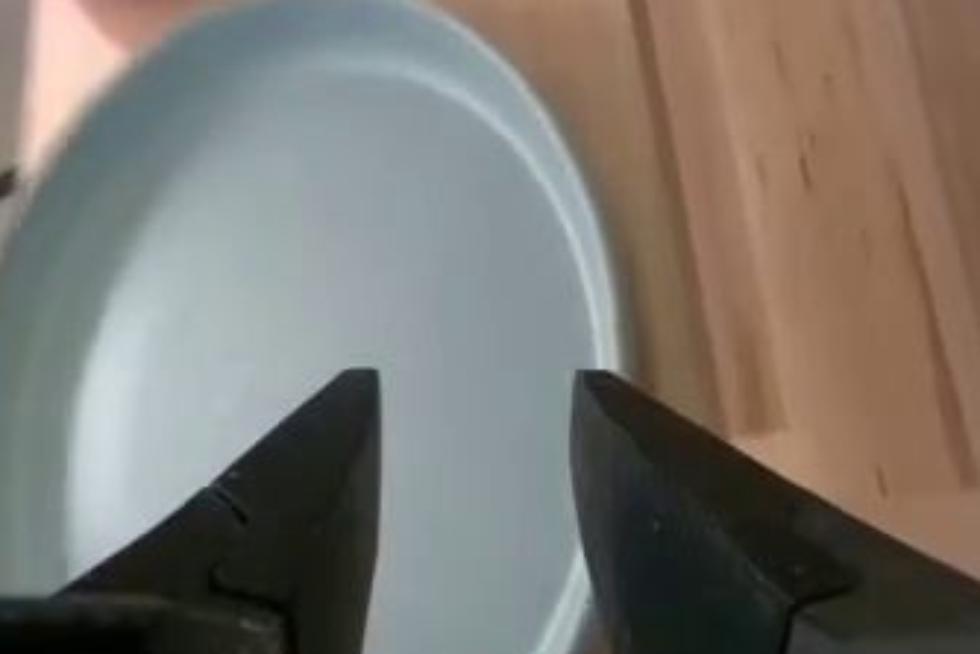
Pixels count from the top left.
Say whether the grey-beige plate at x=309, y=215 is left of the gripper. Yep.
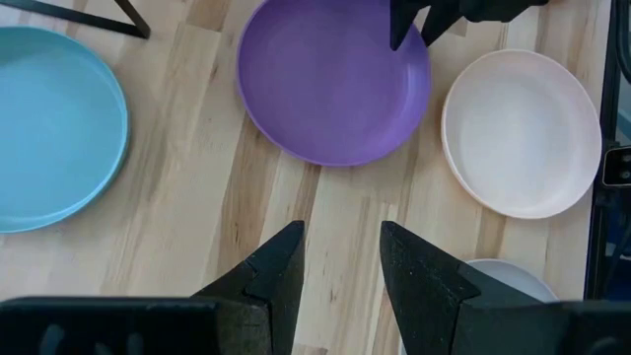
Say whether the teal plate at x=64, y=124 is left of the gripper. Yep.
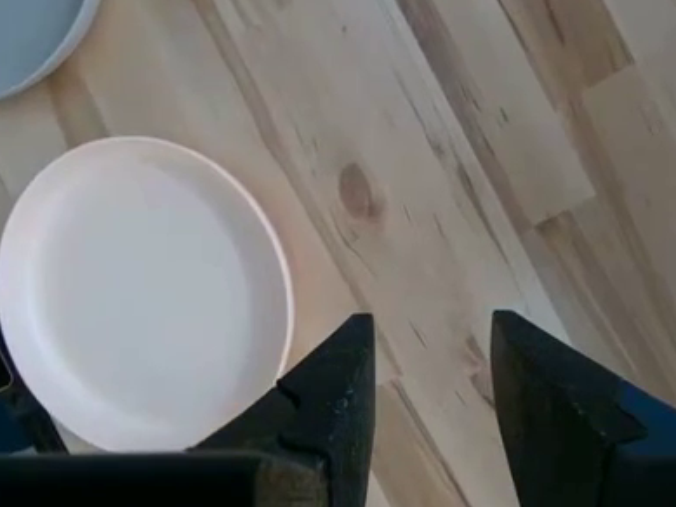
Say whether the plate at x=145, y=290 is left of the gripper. Yep.
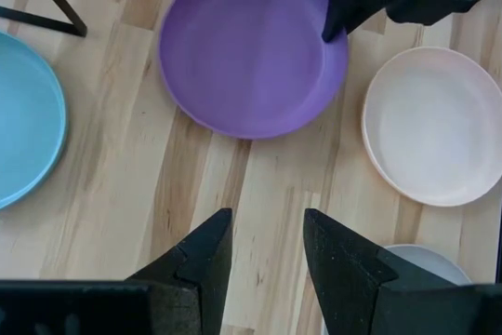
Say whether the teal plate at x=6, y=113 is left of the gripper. Yep.
